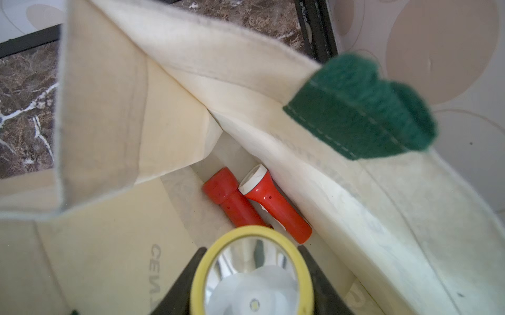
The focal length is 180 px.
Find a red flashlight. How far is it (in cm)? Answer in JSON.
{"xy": [256, 187], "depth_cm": 23.7}
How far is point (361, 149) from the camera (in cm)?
6.9
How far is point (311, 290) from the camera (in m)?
0.062
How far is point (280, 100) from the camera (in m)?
0.076
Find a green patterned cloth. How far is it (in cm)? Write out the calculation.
Location: (367, 114)
Edge pixels: (312, 76), (418, 150)
Size in the image = sqrt((418 - 312)^2 + (150 - 76)^2) = 129 px
Actual size: about 3.8 cm
Distance = focal length * actual size / size in the image = 180 * 3.8 / 129 = 5.3 cm
